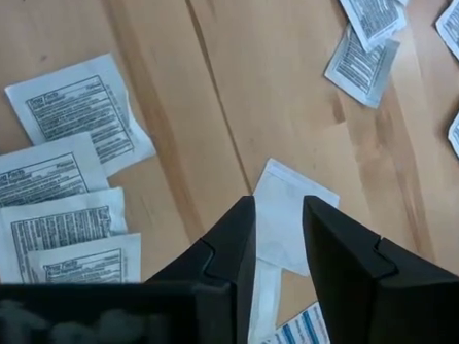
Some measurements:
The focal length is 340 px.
remaining TCP advance to the white printed packet at column 69, row 102? -> Approx. 2.5 inches.
Relative to the hand, does the white printed packet at column 69, row 102 fall on the left or right? -> Left, no doubt.
